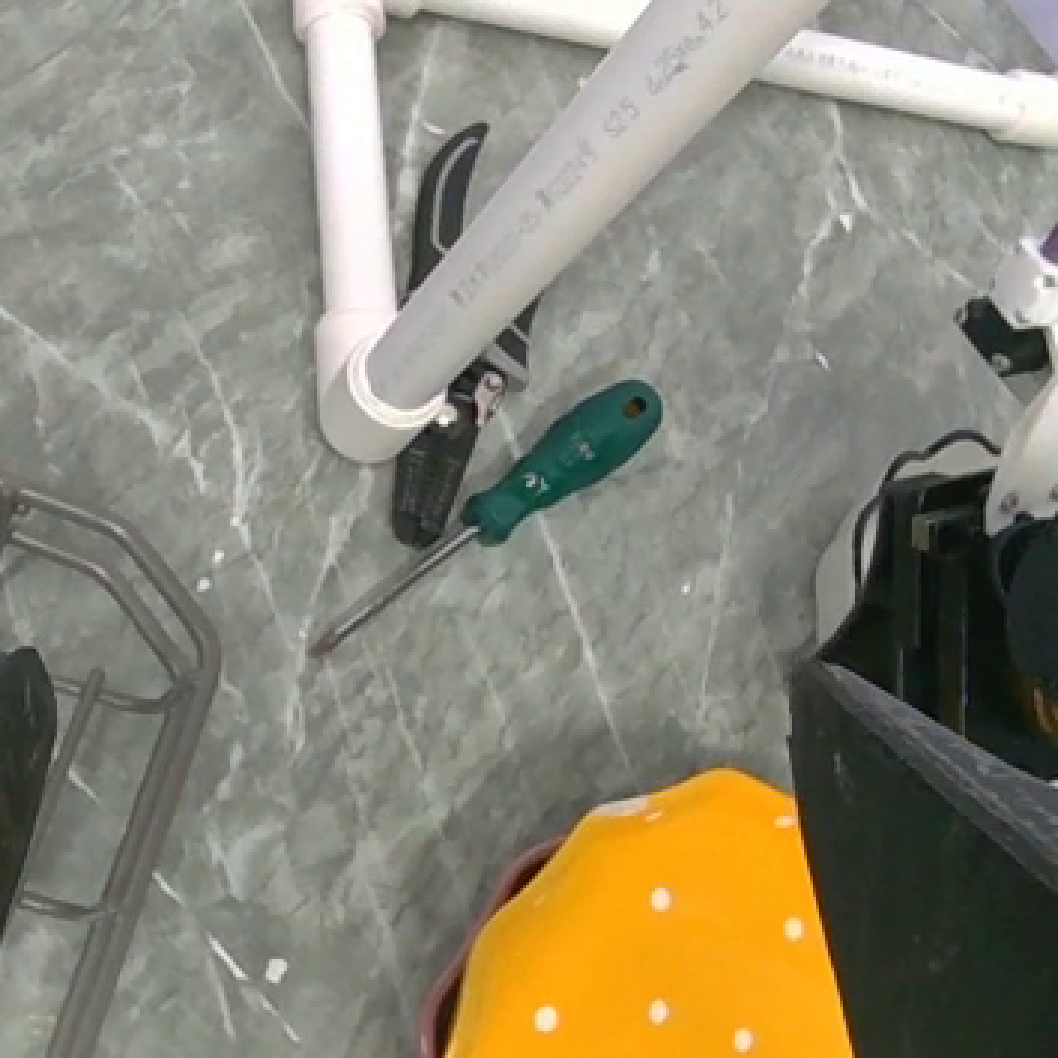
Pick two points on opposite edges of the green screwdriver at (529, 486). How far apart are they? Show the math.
Real size ~ 15.4 cm
Edges: (313, 644), (656, 394)
Size in pixels = sqrt((656 - 313)**2 + (644 - 394)**2) = 424 px
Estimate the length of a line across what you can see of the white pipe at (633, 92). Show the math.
Real size ~ 2.4 cm
Edges: (601, 61), (685, 142)
Size in pixels = sqrt((685 - 601)**2 + (142 - 61)**2) = 117 px
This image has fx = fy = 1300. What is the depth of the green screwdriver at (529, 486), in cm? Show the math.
Distance from the camera = focal length * real size / size in pixels = 1300 * 15.4 / 424 = 47.2 cm
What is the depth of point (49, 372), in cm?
41.7
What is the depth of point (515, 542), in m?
0.463
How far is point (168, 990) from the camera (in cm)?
37.6
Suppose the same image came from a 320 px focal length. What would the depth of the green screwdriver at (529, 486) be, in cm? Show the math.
Distance from the camera = focal length * real size / size in pixels = 320 * 15.4 / 424 = 11.6 cm
